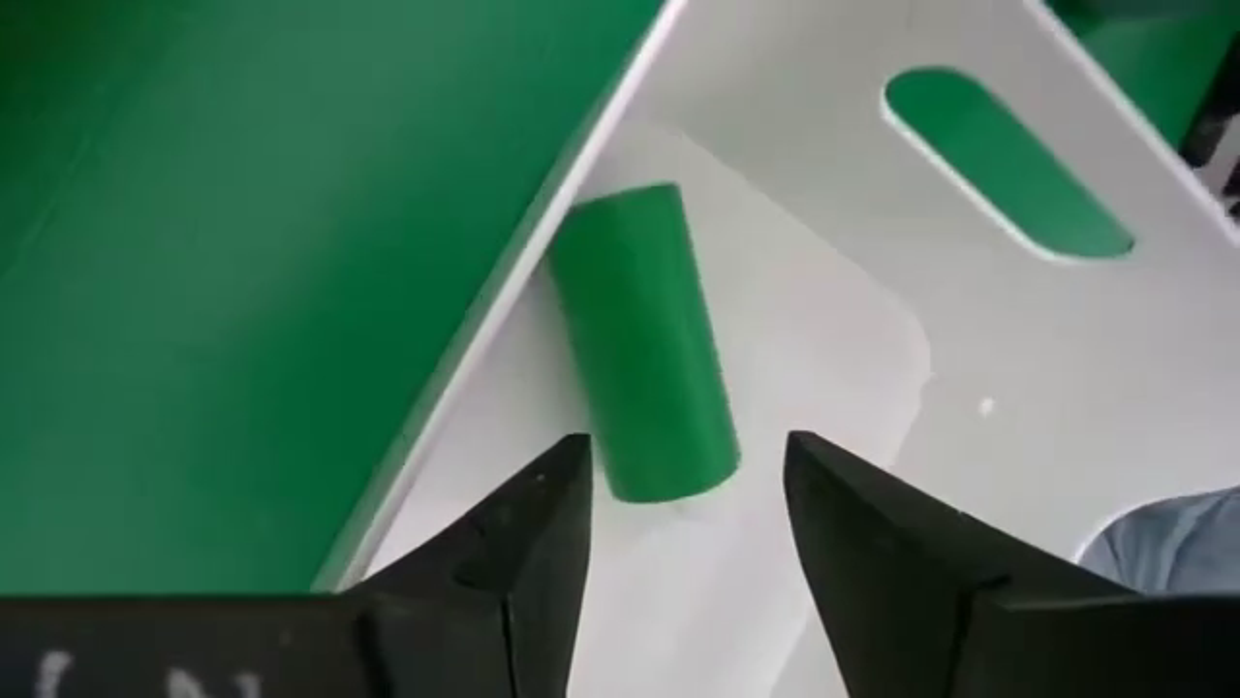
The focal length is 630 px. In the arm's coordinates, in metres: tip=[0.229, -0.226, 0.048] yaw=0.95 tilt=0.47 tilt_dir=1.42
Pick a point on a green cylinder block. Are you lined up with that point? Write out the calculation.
Green cylinder block: at (646, 340)
Where the gripper would land: (613, 424)
Offset right in the picture ≈ 0.005 m
Offset up in the picture ≈ 0.018 m
Picture right, in the arm's axes = (cos(yaw), sin(yaw)) = (cos(0.95), sin(0.95)) = (0.582, 0.813)
Picture up, in the arm's axes = (-sin(yaw), cos(yaw)) = (-0.813, 0.582)
Move = offset right * picture right + offset up * picture up = 0.005 * (0.582, 0.813) + 0.018 * (-0.813, 0.582) = (-0.012, 0.015) m
Target = tip + move = (0.229, -0.226) + (-0.012, 0.015) = (0.217, -0.211) m
Distance to move = sqrt((-0.012)^2 + 0.015^2) = 0.019 m
Lined up (within 0.02 m)? 0.019 < 0.02, so yes
